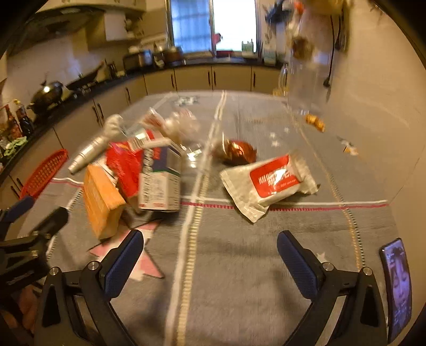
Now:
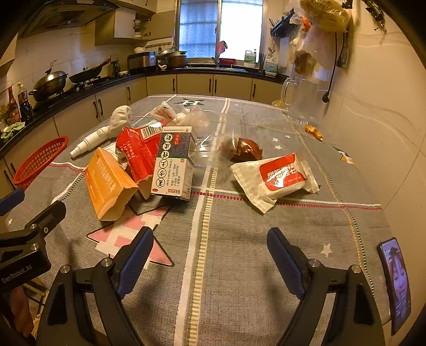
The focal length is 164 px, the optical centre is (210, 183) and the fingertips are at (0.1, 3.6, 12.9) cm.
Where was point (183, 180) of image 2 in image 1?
[167, 194]
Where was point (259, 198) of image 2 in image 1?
[250, 206]
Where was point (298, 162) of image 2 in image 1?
[293, 163]
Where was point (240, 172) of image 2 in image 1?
[229, 179]
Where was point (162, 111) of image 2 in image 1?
[151, 119]
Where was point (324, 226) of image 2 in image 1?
[320, 232]
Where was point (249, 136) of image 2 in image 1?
[244, 133]
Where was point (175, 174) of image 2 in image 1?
[158, 188]
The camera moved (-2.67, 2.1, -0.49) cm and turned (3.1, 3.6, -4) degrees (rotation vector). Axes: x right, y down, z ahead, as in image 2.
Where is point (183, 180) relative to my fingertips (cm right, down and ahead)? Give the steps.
Same point in image 1: (167, 194)
Lens distortion: small
Corrected for the turn = (167, 194) rotated by (-3.1, -3.6, 4) degrees = (155, 200)
Parallax in x = 155 − 183 = -28 px
Pixels from centre = 155 − 210 = -55 px
Depth = (focal length × move right − pixels from centre × move ahead) / parallax = (164 × (-2.67) − (-55) × (-0.49)) / (-28) = (-437.88 − 26.95) / (-28) = -464.83 / (-28) = 16.6 cm
Right of the camera = (x − centre x) × depth / focal length = (183 − 210) × 16.6 / 164 = -2.7 cm
Down from the camera = (y − centre y) × depth / focal length = (180 − 183) × 16.6 / 164 = -0.3 cm
Offset = (right, down, depth) − fingertips = (-2.7, -0.3, 16.6) − (0.1, 3.6, 12.9) = (-2.8, -3.9, 3.7) cm
Would the fingertips close on that exact spot? no
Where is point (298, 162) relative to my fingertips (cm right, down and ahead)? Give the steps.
Same point in image 1: (293, 163)
Lens distortion: too large to triangulate
Depth by eye ≈ 19.7 cm
Right of the camera ≈ 12.0 cm
Down from the camera ≈ -2.9 cm
Offset = (right, down, depth) − fingertips = (12.0, -2.9, 19.7) − (0.1, 3.6, 12.9) = (11.9, -6.5, 6.8) cm
Would the fingertips close on that exact spot? no
